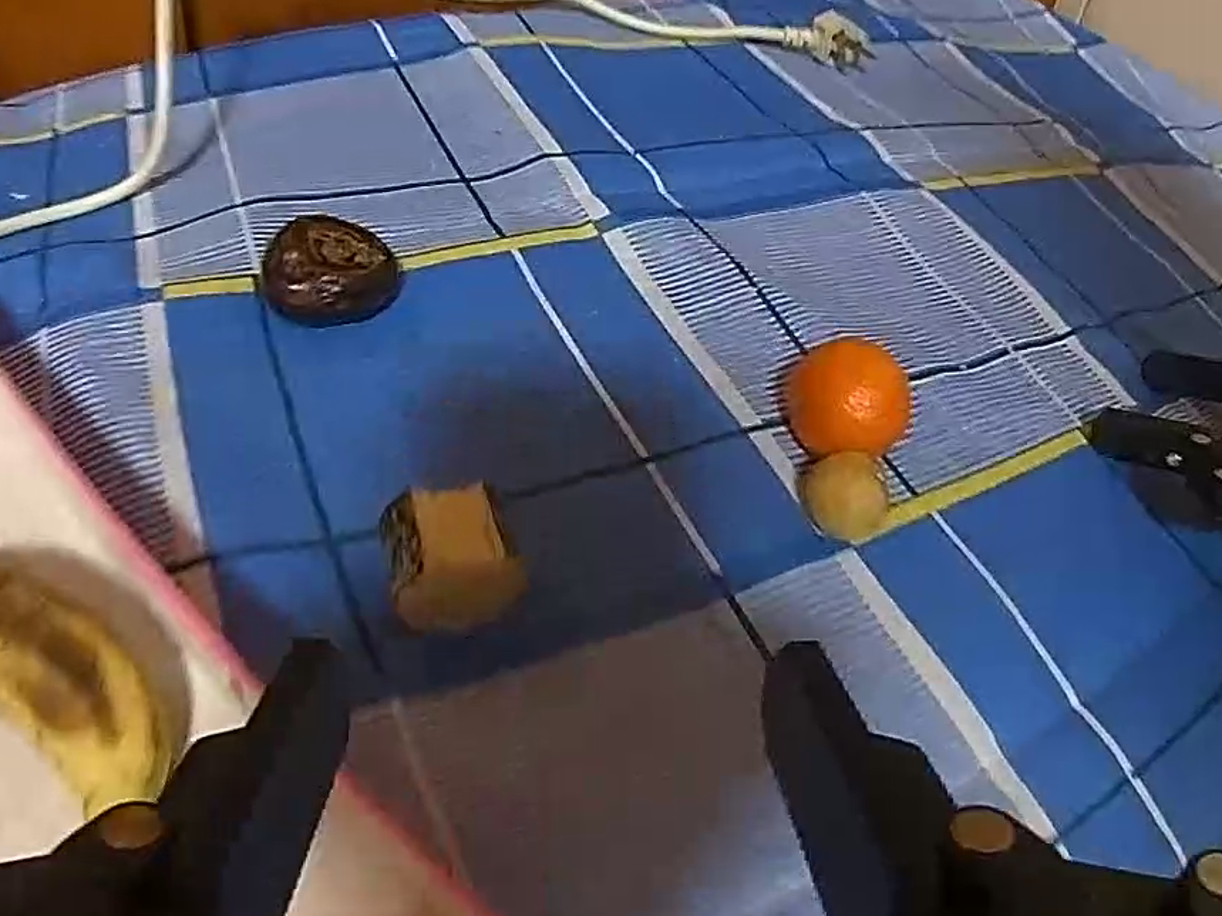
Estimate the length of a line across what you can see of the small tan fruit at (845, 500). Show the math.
True span ≈ 2.6 cm
Edge pixels: (834, 455), (856, 542)
Apparent span = √((856 - 834)² + (542 - 455)²) = 90 px
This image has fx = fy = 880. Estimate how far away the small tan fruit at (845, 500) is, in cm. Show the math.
Distance = focal length · true span / apparent span = 880 · 2.6 / 90 = 25.4 cm
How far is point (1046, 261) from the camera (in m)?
0.37
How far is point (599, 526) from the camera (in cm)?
24.0
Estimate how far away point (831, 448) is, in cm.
25.0
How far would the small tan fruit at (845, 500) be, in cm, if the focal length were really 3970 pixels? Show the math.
Distance = focal length · true span / apparent span = 3970 · 2.6 / 90 = 114.7 cm
